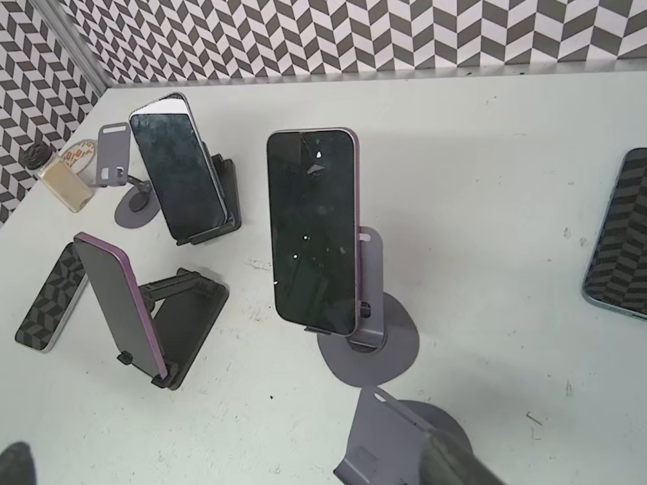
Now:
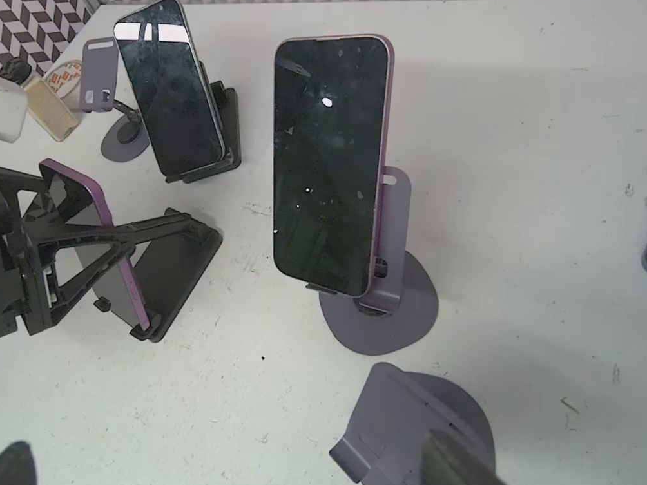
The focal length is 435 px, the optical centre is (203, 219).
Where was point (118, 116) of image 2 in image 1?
[129, 188]
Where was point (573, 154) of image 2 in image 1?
[520, 205]
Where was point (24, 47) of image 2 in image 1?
[39, 129]
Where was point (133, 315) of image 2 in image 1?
[153, 366]
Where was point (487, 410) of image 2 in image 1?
[466, 428]
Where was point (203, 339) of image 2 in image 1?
[218, 383]
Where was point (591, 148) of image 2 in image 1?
[534, 199]
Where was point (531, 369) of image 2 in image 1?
[500, 390]
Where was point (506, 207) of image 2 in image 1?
[469, 253]
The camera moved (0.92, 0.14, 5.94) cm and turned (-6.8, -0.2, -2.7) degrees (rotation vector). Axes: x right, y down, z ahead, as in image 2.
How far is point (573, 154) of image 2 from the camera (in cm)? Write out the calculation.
In image 1: (520, 205)
Lens distortion: small
With the camera's turn undone = (520, 205) rotated by (6.8, 0.2, 2.7) degrees = (527, 168)
Disparity in x = 527 - 573 = -46 px
Pixels from centre = 527 - 203 = 324 px
Depth = (focal length * move right - pixels from centre * move ahead) / disparity = (435 * 0.92 - 324 * 5.94) / (-46) = (400.2 - 1924.56) / (-46) = -1524.36 / (-46) = 33.1 cm
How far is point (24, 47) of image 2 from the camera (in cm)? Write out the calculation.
In image 1: (39, 129)
Lens distortion: small, but non-square pixels can throw off triangulation
Depth by eye ≈ 73.1 cm
